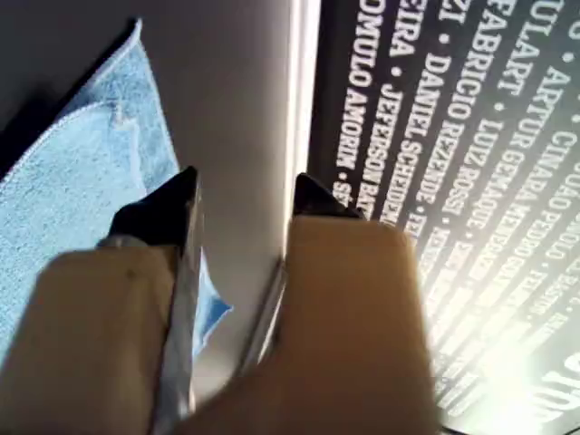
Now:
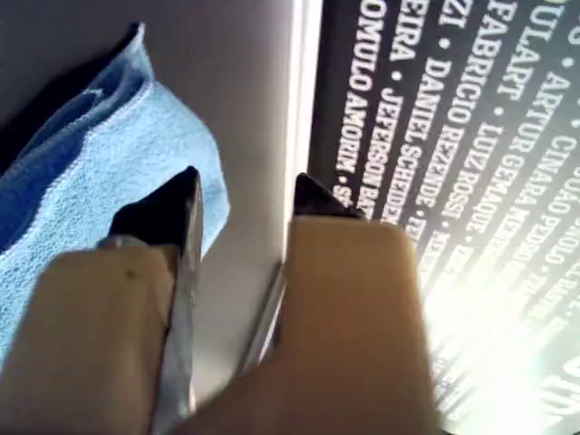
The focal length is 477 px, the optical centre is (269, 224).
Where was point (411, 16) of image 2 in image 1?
[411, 11]
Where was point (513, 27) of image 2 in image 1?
[513, 22]
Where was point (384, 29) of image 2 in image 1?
[383, 24]
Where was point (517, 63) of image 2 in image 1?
[517, 59]
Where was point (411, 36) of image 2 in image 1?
[411, 32]
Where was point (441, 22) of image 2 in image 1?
[441, 17]
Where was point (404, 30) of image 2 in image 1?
[403, 25]
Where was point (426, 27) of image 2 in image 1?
[425, 22]
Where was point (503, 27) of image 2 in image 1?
[503, 22]
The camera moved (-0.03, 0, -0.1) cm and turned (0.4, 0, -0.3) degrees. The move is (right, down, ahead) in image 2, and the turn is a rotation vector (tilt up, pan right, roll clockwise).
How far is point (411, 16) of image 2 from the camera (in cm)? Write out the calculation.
Same point in image 1: (411, 11)
Lens distortion: small
With the camera's turn undone = (411, 11) rotated by (-0.4, 0, 0.3) degrees = (412, 16)
Shift in x = 412 − 411 = 1 px, too small to triangulate
Estimated depth ≈ 52.0 cm
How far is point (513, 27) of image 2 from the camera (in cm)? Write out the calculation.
Same point in image 1: (513, 22)
Lens distortion: small
With the camera's turn undone = (513, 22) rotated by (-0.4, 0, 0.3) degrees = (513, 27)
Shift in x = 513 − 513 = 0 px, too small to triangulate
Estimated depth ≈ 49.8 cm
